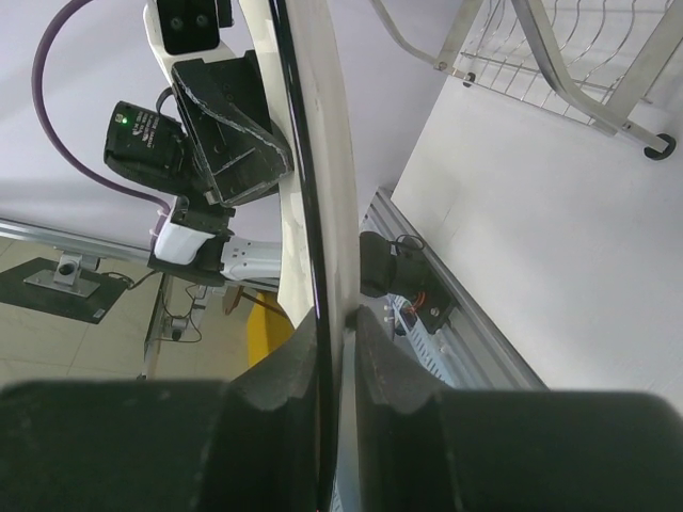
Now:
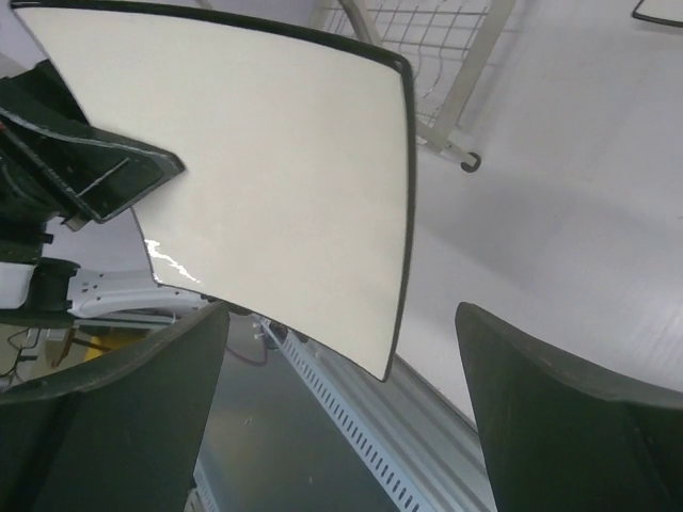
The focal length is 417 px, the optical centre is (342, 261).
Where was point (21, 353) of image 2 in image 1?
[195, 302]
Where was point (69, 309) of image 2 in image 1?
[222, 271]
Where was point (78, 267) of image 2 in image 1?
[232, 234]
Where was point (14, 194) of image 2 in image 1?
[172, 173]
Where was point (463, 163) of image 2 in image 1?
[648, 149]
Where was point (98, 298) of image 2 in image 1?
[245, 263]
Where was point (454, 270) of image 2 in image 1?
[615, 280]
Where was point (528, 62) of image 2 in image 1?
out of view
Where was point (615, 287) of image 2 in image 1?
out of view
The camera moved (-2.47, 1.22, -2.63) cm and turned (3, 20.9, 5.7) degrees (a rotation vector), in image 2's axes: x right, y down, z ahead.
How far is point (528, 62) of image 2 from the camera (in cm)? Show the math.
Match in image 1: out of view, so can't triangulate
Estimated depth ≈ 46.1 cm
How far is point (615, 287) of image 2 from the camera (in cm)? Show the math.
Match in image 1: out of view, so can't triangulate
Estimated depth ≈ 36.1 cm
